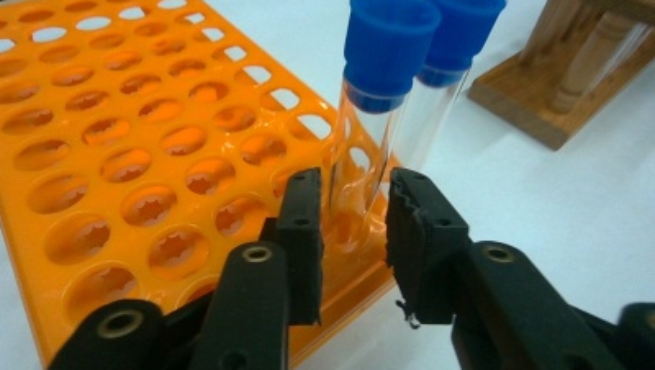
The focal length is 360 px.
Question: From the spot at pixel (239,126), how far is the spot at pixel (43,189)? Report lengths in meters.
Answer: Around 0.072 m, point to point.

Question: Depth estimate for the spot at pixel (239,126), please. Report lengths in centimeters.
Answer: I'd estimate 14.9 cm.

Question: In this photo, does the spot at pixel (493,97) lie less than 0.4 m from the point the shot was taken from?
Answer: yes

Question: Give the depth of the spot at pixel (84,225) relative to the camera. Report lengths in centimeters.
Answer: Depth: 11.4 cm.

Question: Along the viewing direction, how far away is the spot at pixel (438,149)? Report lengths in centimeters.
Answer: I'd estimate 21.4 cm.

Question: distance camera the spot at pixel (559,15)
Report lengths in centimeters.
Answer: 22.9 cm, roughly.

